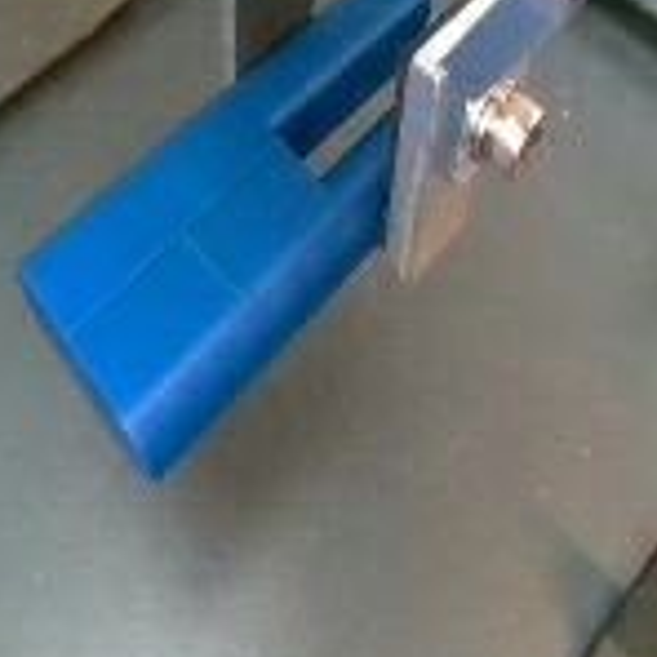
Could you estimate how far the spot at (286, 175) is from the camera in cm? A rough figure will do. Tell me briefly.
Approximately 14 centimetres.
Please tell me whether the spot at (299, 321) or the spot at (228, 619) is farther from the camera. Tell me briefly.
The spot at (228, 619) is the more distant one.
I'd like to know the distance between the spot at (432, 481) and the spot at (193, 184). Give it in cm. A rough figure will do. Tell me briefly.
They're about 9 centimetres apart.
What distance is the spot at (432, 481) from the camera at in cm? A rough figure will do. Tell me briefly.
The spot at (432, 481) sits about 18 centimetres away.
Say how far the spot at (468, 122) is from the spot at (286, 175). Give it in cm. A rough figure will do. Tell me briefly.
About 4 centimetres.
Tell me how far into the scene the spot at (468, 122) sits, measured from the camera. Give it in cm. A rough figure will do. Tell me briefly.
12 centimetres or so.
